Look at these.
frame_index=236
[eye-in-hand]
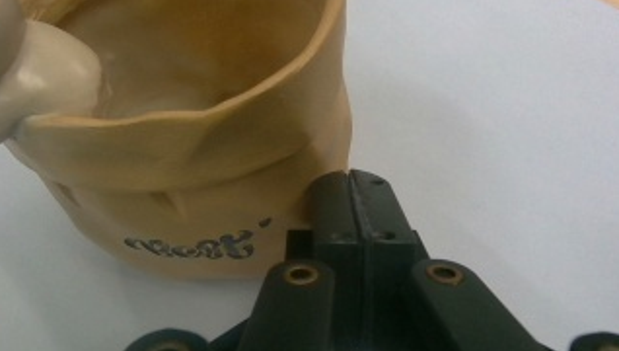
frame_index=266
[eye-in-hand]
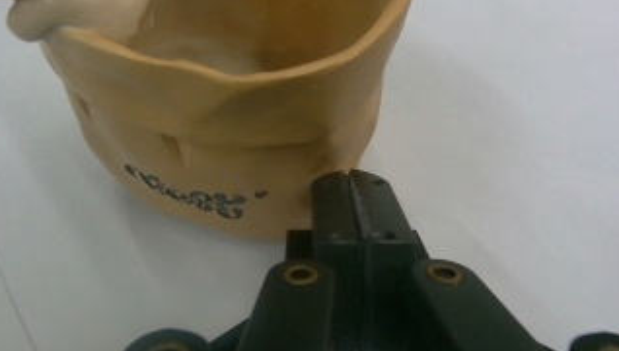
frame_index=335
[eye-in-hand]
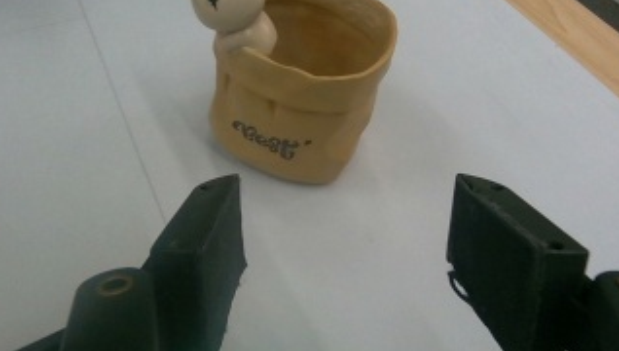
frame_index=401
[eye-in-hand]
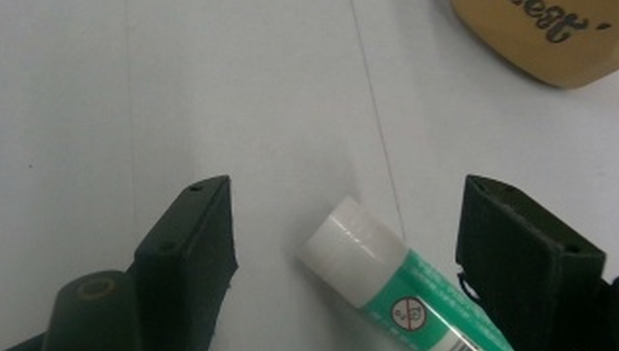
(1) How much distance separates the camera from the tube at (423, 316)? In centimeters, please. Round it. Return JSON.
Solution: {"value_cm": 12}
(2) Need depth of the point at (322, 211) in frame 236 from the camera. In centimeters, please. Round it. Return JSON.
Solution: {"value_cm": 9}
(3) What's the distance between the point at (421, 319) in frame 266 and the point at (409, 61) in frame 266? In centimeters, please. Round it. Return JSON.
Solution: {"value_cm": 13}
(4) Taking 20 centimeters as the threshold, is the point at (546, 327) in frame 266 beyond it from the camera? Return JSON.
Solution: {"value": false}
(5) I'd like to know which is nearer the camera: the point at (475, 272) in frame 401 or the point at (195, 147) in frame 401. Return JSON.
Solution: {"value": "point at (475, 272) in frame 401"}
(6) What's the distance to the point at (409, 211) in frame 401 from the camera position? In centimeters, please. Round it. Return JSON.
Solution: {"value_cm": 15}
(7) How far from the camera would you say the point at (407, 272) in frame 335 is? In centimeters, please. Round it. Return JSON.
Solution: {"value_cm": 20}
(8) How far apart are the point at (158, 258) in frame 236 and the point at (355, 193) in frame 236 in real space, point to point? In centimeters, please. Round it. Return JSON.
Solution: {"value_cm": 6}
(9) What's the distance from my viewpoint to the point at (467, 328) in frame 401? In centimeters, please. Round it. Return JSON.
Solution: {"value_cm": 12}
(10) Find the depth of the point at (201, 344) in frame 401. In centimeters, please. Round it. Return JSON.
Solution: {"value_cm": 8}
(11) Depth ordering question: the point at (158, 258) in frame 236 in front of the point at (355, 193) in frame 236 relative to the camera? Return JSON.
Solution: {"value": false}
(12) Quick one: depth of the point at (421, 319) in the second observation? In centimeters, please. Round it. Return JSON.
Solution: {"value_cm": 6}
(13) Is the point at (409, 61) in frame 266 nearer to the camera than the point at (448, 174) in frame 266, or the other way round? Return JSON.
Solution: {"value": "point at (448, 174) in frame 266"}
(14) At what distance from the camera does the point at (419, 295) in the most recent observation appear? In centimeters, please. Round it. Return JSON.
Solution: {"value_cm": 12}
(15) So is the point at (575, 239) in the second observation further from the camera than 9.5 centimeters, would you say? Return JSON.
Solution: {"value": true}
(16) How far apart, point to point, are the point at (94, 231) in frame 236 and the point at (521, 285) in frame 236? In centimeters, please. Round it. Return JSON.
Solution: {"value_cm": 13}
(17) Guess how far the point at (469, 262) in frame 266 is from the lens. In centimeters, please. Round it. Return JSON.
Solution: {"value_cm": 13}
